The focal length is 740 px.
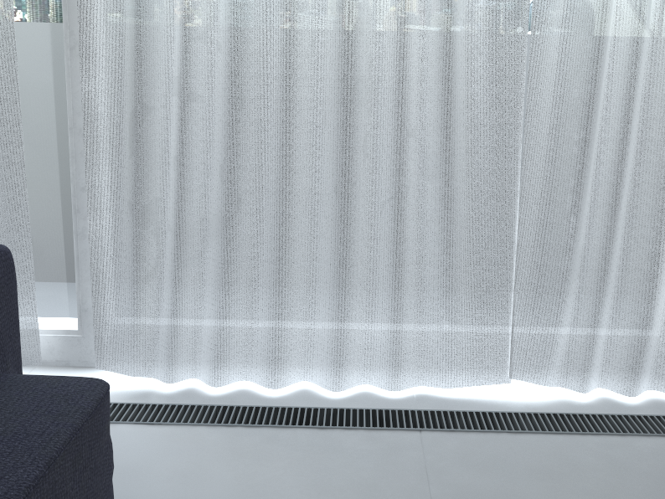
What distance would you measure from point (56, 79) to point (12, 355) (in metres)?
0.84

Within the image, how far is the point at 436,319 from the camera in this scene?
197cm

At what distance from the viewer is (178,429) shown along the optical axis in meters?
1.81

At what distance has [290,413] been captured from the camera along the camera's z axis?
1931 millimetres

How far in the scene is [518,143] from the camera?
185 centimetres

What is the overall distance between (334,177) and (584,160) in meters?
0.63

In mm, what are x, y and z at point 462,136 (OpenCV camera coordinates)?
(332, -287, 1862)

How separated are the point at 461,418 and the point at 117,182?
107 cm

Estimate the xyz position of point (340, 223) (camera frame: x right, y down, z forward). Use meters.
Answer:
(0.02, -0.07, 1.89)

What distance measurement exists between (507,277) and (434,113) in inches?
18.7

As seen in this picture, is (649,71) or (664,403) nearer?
(649,71)

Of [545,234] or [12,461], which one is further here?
[545,234]

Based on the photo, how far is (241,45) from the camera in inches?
70.6

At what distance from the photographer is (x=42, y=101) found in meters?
2.03

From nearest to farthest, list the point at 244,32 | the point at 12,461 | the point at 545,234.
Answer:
the point at 12,461 < the point at 244,32 < the point at 545,234

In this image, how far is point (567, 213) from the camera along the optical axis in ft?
6.13

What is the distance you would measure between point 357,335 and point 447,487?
0.53m

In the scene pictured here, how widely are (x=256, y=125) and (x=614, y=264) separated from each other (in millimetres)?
1003

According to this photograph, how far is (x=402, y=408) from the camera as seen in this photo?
192 cm

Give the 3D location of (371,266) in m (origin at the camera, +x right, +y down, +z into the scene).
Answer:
(0.10, 0.05, 1.97)

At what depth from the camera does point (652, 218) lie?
73.9 inches

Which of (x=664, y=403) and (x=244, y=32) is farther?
(x=664, y=403)

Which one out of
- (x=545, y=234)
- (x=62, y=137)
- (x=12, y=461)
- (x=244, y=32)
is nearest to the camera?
(x=12, y=461)
